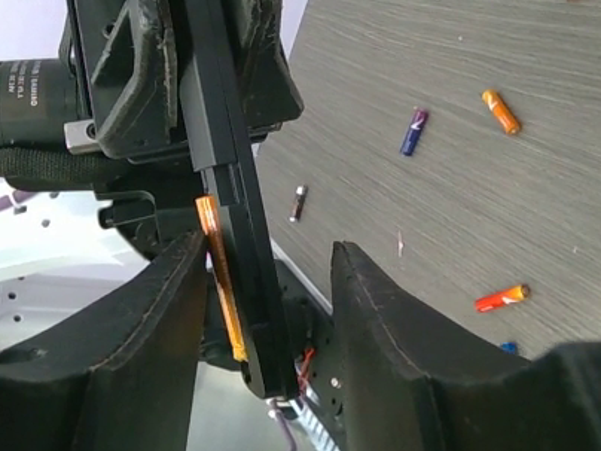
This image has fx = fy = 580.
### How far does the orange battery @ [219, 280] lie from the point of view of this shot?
The depth is 142 millimetres.

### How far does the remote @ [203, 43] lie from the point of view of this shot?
The depth is 122 millimetres.

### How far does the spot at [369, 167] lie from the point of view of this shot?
The depth is 578 millimetres.

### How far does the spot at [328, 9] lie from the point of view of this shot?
The depth is 675 millimetres.

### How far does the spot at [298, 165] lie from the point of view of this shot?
The depth is 691 millimetres.

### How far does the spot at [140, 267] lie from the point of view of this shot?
The depth is 347 millimetres.

